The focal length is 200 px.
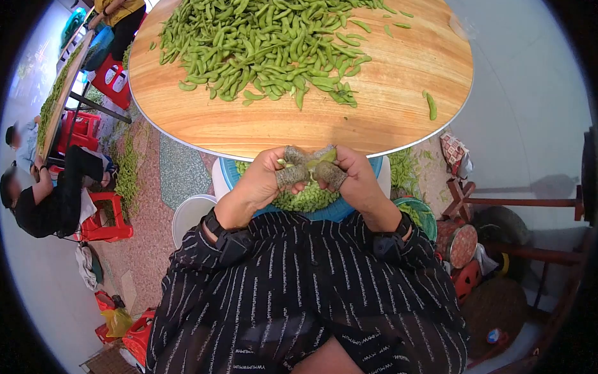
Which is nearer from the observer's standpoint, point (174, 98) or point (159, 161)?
point (174, 98)

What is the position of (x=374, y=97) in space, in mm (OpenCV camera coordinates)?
(138, -161, 312)

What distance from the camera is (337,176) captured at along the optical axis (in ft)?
0.793

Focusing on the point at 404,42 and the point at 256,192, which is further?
the point at 404,42

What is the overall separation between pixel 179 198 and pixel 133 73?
89.8cm

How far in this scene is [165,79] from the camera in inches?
12.78

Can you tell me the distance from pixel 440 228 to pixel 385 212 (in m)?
1.008

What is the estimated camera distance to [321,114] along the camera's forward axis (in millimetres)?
315

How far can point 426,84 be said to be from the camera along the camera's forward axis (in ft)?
1.019

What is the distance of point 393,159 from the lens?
103.5 cm

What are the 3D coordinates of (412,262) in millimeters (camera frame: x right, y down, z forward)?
(190, 129, 273)

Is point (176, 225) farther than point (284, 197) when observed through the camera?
Yes

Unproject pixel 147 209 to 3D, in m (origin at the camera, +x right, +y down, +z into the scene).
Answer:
(-1.085, 0.177, 1.089)

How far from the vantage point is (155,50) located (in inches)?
13.00

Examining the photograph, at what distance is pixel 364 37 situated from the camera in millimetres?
317

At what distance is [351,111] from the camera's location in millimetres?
313

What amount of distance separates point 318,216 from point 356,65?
1.219ft

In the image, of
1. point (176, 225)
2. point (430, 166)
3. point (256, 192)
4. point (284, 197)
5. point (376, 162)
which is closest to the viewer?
point (256, 192)

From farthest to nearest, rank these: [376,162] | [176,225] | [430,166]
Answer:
[430,166] → [176,225] → [376,162]

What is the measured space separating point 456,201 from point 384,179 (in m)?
0.906

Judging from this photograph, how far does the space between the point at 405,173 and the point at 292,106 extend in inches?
38.10

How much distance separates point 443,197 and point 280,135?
123.4 cm

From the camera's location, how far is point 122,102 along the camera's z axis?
3.719 ft
